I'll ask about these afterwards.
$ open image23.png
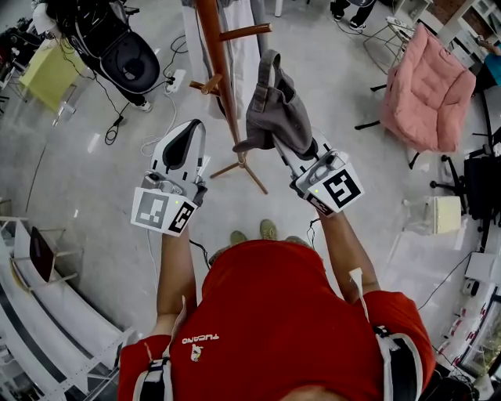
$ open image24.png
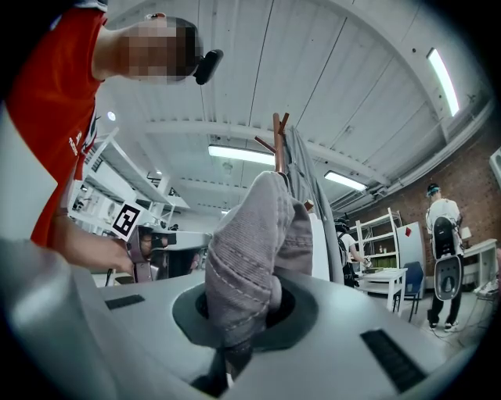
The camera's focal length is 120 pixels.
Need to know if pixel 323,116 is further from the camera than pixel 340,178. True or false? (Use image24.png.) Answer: False
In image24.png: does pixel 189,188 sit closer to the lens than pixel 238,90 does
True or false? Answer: False
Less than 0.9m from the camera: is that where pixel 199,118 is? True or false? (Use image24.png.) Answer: False
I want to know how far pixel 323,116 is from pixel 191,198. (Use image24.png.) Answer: 4.61m
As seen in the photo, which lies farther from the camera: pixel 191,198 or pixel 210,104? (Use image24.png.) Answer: Pixel 191,198
